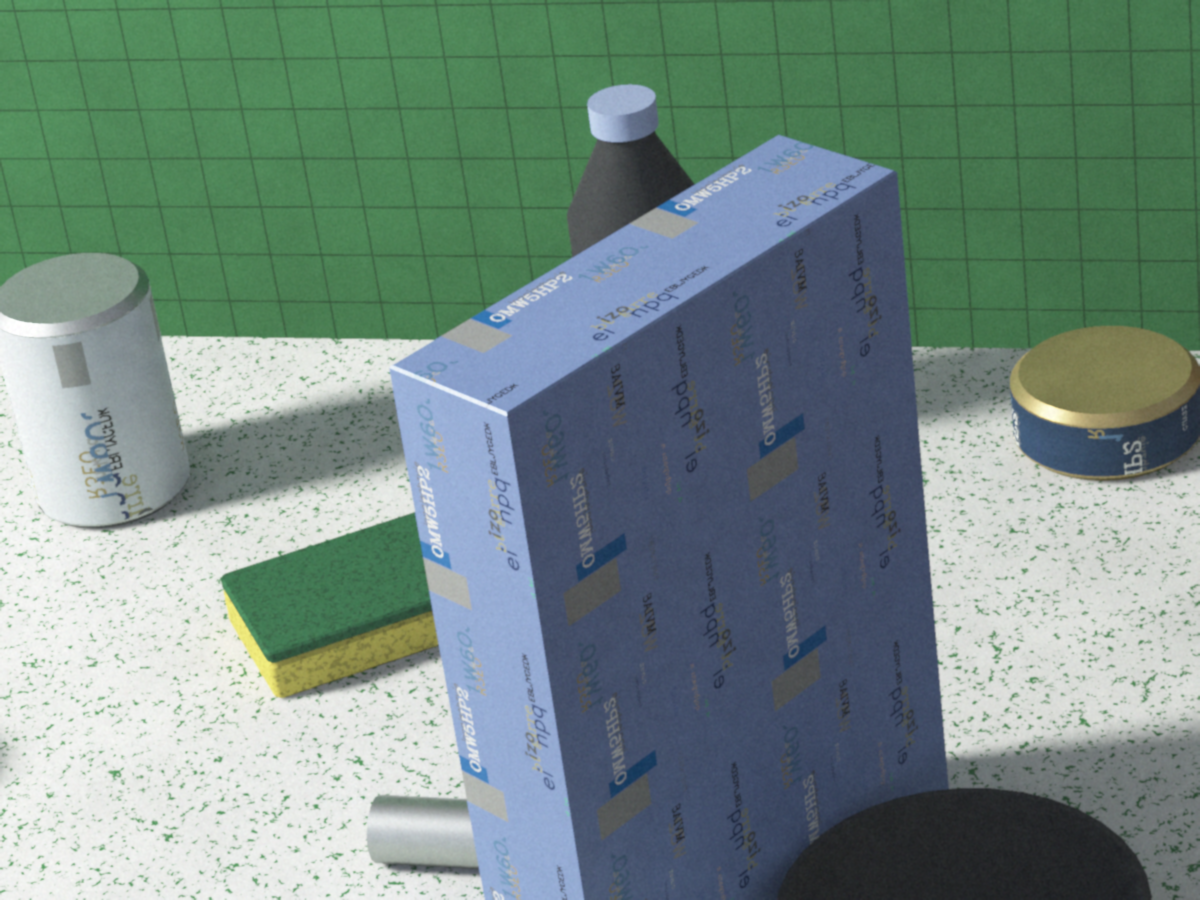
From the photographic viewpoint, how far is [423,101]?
1.94 metres

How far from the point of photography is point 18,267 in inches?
81.48

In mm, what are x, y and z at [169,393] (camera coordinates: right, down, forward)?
(-200, -26, 1541)

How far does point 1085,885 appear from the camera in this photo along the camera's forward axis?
1.21m

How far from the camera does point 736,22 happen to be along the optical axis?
6.110 ft

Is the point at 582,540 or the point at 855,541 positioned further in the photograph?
the point at 855,541

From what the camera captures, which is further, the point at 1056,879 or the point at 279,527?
the point at 279,527

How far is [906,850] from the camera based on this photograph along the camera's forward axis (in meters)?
1.24

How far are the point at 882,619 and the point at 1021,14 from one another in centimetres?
68.8

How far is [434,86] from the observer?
1930mm

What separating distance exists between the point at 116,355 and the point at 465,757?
0.42 m

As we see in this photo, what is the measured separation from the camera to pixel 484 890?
3.871ft

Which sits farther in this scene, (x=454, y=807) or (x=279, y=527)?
(x=279, y=527)

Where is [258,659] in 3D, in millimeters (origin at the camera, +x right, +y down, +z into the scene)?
(-146, 90, 1420)

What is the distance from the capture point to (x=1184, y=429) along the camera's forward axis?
4.833ft

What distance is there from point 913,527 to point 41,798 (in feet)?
1.30

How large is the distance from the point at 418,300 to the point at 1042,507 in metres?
0.64
